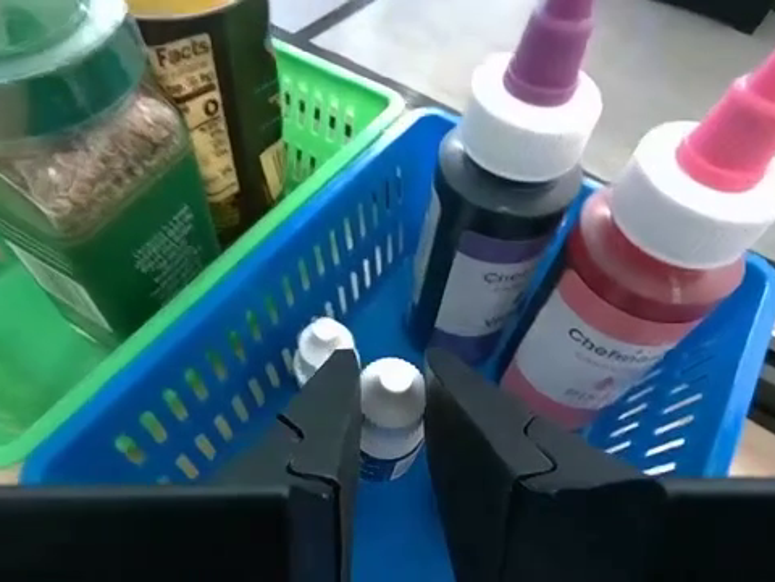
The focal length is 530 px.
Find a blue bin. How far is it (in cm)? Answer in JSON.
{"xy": [189, 401], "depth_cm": 13.0}
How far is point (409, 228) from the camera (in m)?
0.192
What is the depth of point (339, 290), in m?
0.172
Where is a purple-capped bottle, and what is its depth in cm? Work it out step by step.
Pixel: (509, 175)
Endpoints: (439, 156), (574, 193)
Apparent size = sqrt((574 - 439)^2 + (193 - 156)^2) = 140 px
Real size ≈ 3.2 cm
Depth = focal length * real size / apparent size = 530 * 3.2 / 140 = 12.1 cm
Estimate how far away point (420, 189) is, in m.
0.183
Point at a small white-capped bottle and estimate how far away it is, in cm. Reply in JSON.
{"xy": [391, 377], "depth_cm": 10.3}
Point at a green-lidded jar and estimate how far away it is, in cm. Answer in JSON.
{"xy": [18, 71], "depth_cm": 9.0}
